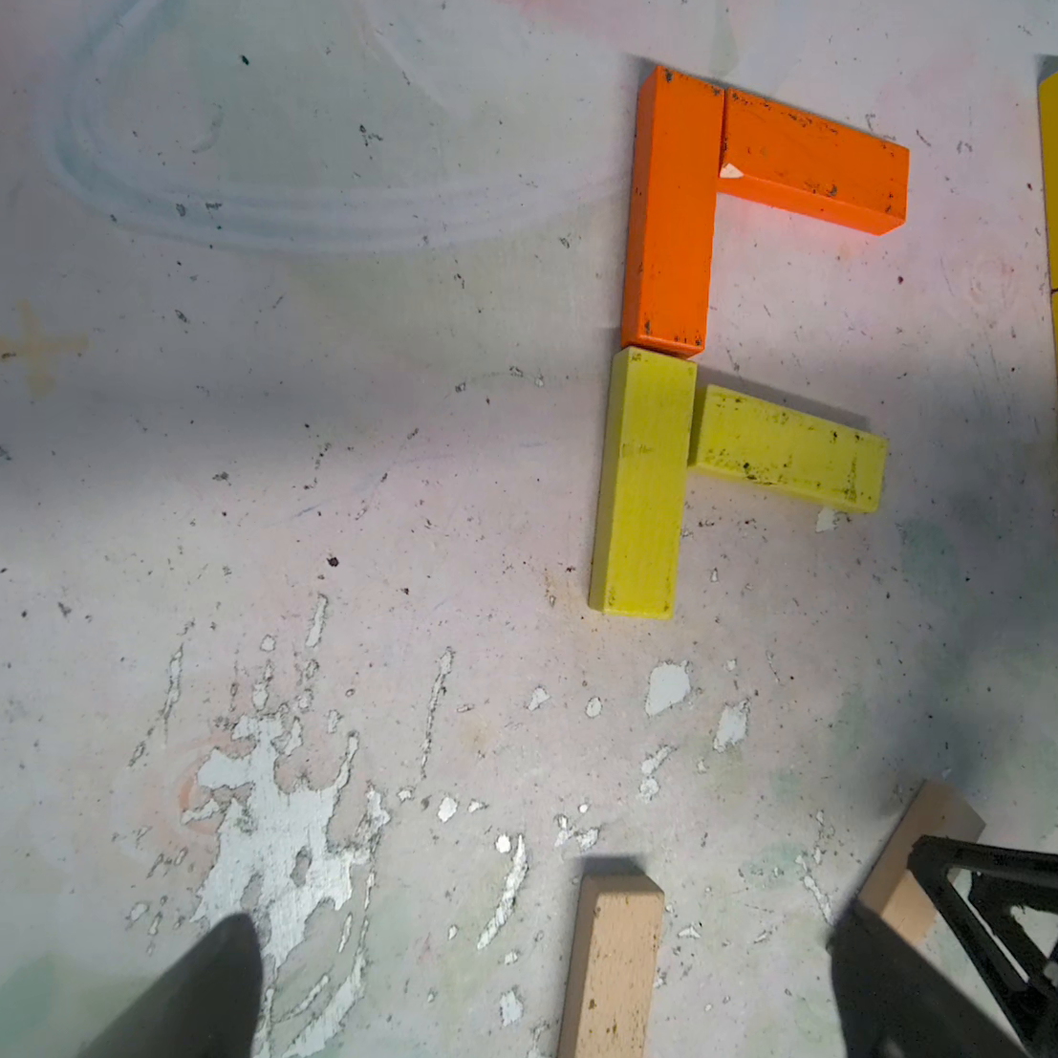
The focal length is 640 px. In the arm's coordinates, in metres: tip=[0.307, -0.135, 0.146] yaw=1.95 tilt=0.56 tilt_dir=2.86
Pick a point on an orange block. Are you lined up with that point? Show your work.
Orange block: pixel (798, 164)
Spot straight below the gripper: (407, 698)
Offset right in the image: about 0.148 m
Offset up in the image: about 0.184 m
Image right, in the arm's axes = (cos(yaw), sin(yaw)) = (cos(1.95), sin(1.95)) = (-0.370, 0.929)
Image up, in the arm's axes = (-sin(yaw), cos(yaw)) = (-0.929, -0.370)
Move = offset right * image right + offset up * image up = 0.148 * (-0.370, 0.929) + 0.184 * (-0.929, -0.370) = (-0.226, 0.069) m
New position = tip + move = (0.307, -0.135) + (-0.226, 0.069) = (0.081, -0.066) m
Length of the move = sqrt((-0.226)^2 + 0.069^2) = 0.236 m
Lined up (within 0.02 m)? 0.236 >= 0.02, so no
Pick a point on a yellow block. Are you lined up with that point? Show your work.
Yellow block: pixel (652, 379)
Spot straight below the gripper: (407, 698)
Offset right in the image: about 0.085 m
Offset up in the image: about 0.104 m
Image right, in the arm's axes = (cos(yaw), sin(yaw)) = (cos(1.95), sin(1.95)) = (-0.370, 0.929)
Image up, in the arm's axes = (-sin(yaw), cos(yaw)) = (-0.929, -0.370)
Move = offset right * image right + offset up * image up = 0.085 * (-0.370, 0.929) + 0.104 * (-0.929, -0.370) = (-0.128, 0.040) m
New position = tip + move = (0.307, -0.135) + (-0.128, 0.040) = (0.179, -0.095) m
Length of the move = sqrt((-0.128)^2 + 0.040^2) = 0.134 m
Lined up (within 0.02 m)? 0.134 >= 0.02, so no
